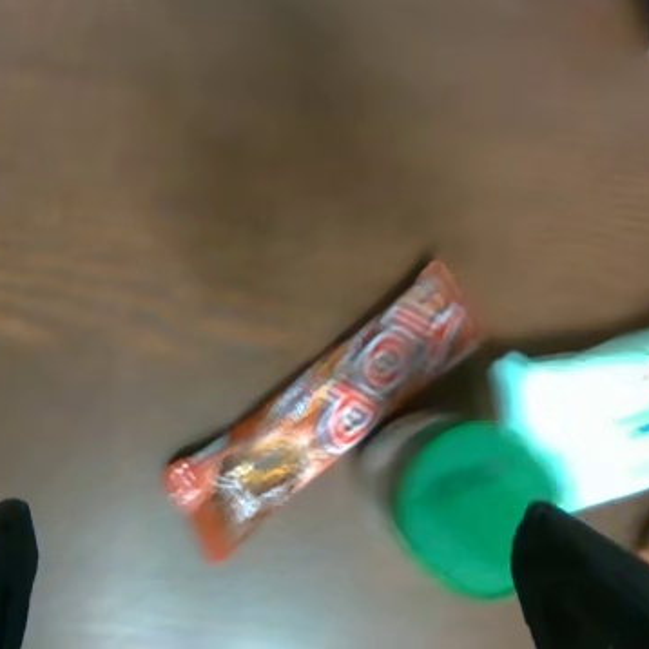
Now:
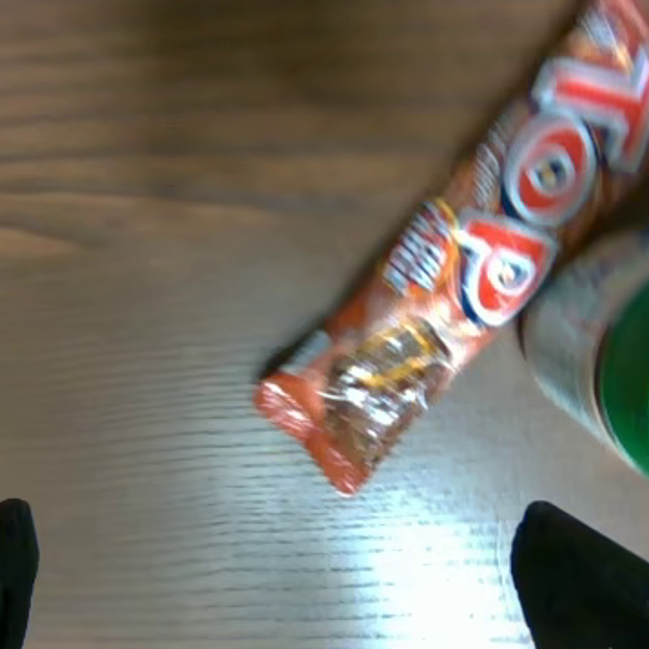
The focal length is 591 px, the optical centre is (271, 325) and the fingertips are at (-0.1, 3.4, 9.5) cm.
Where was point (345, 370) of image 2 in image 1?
[231, 468]
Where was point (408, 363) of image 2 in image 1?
[274, 470]
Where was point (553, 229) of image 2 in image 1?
[382, 396]
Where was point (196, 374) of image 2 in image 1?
[124, 451]
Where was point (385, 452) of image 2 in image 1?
[248, 533]
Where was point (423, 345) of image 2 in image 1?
[286, 459]
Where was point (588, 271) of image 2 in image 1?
[396, 425]
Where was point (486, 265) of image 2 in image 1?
[337, 412]
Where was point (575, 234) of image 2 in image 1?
[395, 403]
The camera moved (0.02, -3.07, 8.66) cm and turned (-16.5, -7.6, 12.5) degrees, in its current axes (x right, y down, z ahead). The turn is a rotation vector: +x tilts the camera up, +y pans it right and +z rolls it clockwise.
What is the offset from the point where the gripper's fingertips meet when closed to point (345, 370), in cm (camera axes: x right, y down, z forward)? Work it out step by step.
Same point in image 1: (231, 468)
Lens distortion: small
With the camera's turn undone = (231, 468) rotated by (16.5, 7.6, -12.5) degrees = (322, 293)
Disparity in y = 293 − 370 = -77 px
Pixels from centre = 293 − 325 = -32 px
Depth = (focal length × move down − pixels from centre × move ahead) / disparity = (591 × (-3.07) − (-32) × 8.66) / (-77) = (-1814.37 − (-277.12)) / (-77) = -1537.25 / (-77) = 20.0 cm
Right of the camera = (x − centre x) × depth / focal length = (345 − 271) × 20.0 / 591 = 2.5 cm
Down from the camera = (y − centre y) × depth / focal length = (370 − 325) × 20.0 / 591 = 1.5 cm
From the fingertips = (right, down, depth) − fingertips = (2.5, 1.5, 20.0) − (-0.1, 3.4, 9.5) = (2.6, -1.9, 10.5) cm
Would closing now pinch that exact spot? no
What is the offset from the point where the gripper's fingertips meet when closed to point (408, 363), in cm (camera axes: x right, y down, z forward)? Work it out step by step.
Same point in image 1: (274, 470)
Lens distortion: small
With the camera's turn undone = (274, 470) rotated by (16.5, 7.6, -12.5) degrees = (364, 286)
Disparity in y = 286 − 363 = -77 px
Pixels from centre = 286 − 325 = -39 px
Depth = (focal length × move down − pixels from centre × move ahead) / disparity = (591 × (-3.07) − (-39) × 8.66) / (-77) = (-1814.37 − (-337.74)) / (-77) = -1476.63 / (-77) = 19.2 cm
Right of the camera = (x − centre x) × depth / focal length = (408 − 271) × 19.2 / 591 = 4.5 cm
Down from the camera = (y − centre y) × depth / focal length = (363 − 325) × 19.2 / 591 = 1.2 cm
From the fingertips = (right, down, depth) − fingertips = (4.5, 1.2, 19.2) − (-0.1, 3.4, 9.5) = (4.6, -2.2, 9.7) cm
Would closing now pinch that exact spot? no
